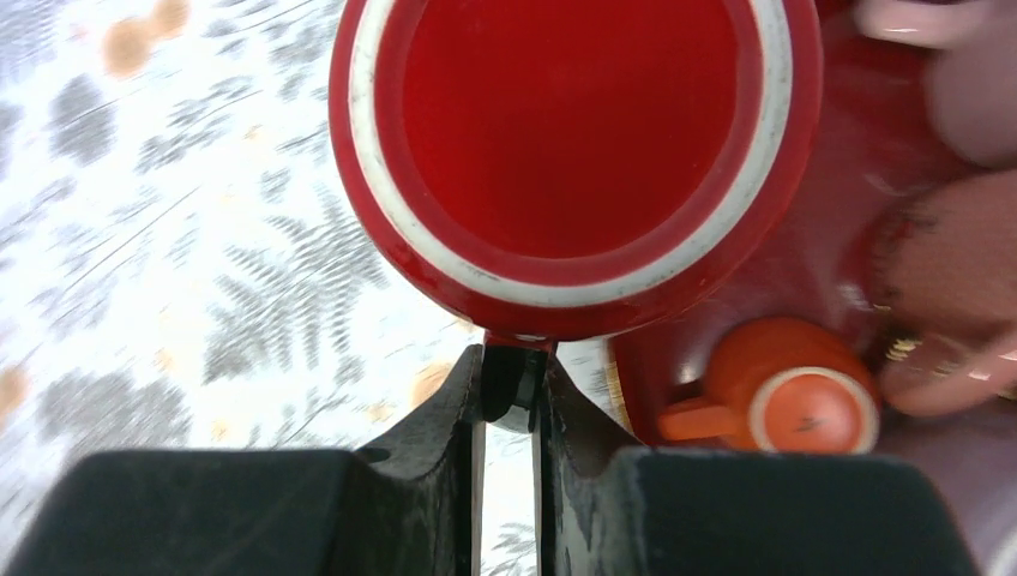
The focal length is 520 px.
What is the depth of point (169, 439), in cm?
32.7
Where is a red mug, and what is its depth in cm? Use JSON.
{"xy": [573, 135], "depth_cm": 11.5}
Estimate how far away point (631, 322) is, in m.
0.110
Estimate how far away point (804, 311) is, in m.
0.229
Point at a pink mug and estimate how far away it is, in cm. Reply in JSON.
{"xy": [969, 29], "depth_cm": 19.1}
